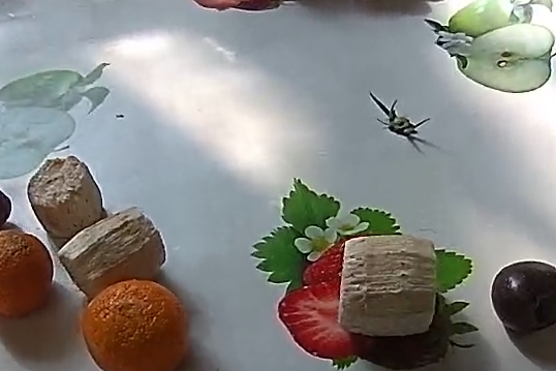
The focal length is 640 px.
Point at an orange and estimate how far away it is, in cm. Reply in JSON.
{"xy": [134, 325], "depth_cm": 18.9}
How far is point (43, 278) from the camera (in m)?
0.221
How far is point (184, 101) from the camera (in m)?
0.313
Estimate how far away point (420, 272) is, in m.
0.187
